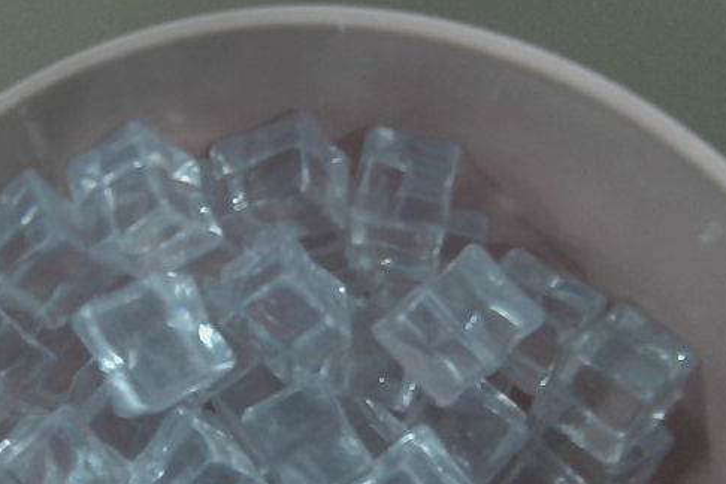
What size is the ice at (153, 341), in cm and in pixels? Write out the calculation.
Actual size ≈ 2.6 cm
Opposite edges: (125, 288), (184, 397)
Size in pixels = √((184 − 125)² + (397 − 288)²) = 124 px
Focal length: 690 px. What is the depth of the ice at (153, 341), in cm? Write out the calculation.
Depth = focal length × actual size ÷ size in pixels = 690 × 2.6 ÷ 124 = 14.5 cm
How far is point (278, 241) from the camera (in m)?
0.15
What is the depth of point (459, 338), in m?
0.14
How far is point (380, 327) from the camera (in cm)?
14.6
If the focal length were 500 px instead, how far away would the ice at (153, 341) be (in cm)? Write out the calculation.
Depth = focal length × actual size ÷ size in pixels = 500 × 2.6 ÷ 124 = 10.5 cm
